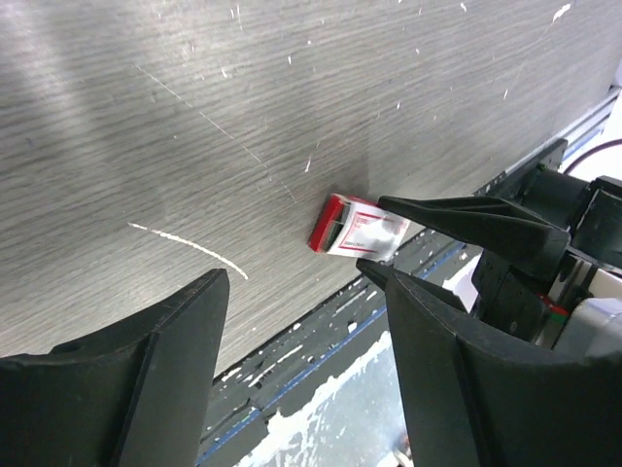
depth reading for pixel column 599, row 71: 49.7 cm
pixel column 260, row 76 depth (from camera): 16.9 cm
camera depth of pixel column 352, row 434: 46.1 cm
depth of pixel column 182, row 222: 17.5 cm
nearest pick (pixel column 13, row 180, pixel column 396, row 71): pixel column 13, row 180
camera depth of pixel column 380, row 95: 22.8 cm
